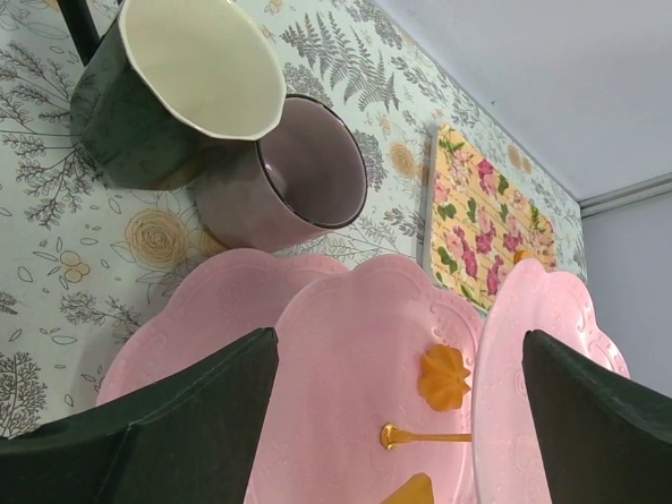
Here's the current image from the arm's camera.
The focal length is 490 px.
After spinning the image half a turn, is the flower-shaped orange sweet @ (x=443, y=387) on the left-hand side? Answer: yes
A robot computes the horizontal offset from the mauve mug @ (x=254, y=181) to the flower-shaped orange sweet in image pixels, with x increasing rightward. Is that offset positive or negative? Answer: positive
